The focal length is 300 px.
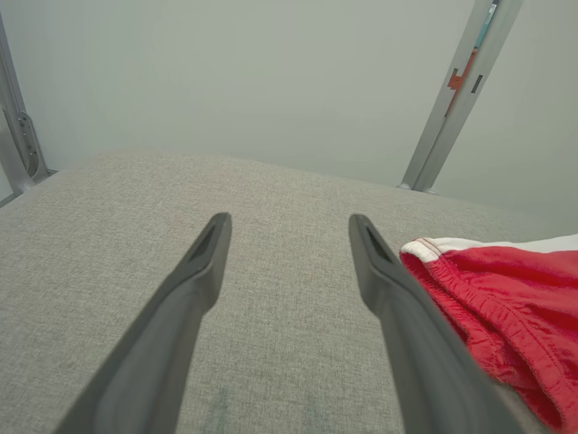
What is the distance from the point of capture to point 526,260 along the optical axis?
0.220m

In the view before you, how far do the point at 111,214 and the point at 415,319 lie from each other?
280 millimetres

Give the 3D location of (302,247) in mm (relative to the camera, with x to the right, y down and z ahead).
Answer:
(12, 26, 261)

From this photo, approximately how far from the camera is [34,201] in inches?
11.01

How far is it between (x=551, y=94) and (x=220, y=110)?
686 millimetres

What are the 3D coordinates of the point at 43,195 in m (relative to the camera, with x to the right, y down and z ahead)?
(-0.256, -0.022, 0.289)

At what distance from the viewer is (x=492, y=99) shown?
0.590m

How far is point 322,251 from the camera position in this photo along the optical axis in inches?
10.25

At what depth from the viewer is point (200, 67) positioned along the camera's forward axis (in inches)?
24.22

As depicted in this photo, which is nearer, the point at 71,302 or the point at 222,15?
the point at 71,302

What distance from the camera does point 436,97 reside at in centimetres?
60.0

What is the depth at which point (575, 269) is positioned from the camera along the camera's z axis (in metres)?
0.221

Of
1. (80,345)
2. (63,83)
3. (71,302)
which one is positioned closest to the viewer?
(80,345)

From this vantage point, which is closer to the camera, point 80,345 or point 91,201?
point 80,345

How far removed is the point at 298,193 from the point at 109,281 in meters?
0.210

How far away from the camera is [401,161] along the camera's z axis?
0.686 metres

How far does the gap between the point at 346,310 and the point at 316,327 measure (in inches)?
1.11

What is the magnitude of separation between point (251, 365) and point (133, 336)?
0.426 feet

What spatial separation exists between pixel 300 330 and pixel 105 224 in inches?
7.62

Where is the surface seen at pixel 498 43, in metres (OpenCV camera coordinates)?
(0.391, -0.324, 0.534)

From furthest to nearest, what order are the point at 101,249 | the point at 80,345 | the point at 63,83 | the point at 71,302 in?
the point at 63,83 → the point at 101,249 → the point at 71,302 → the point at 80,345

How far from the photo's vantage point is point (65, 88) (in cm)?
67.3

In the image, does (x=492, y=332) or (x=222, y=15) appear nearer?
(x=492, y=332)
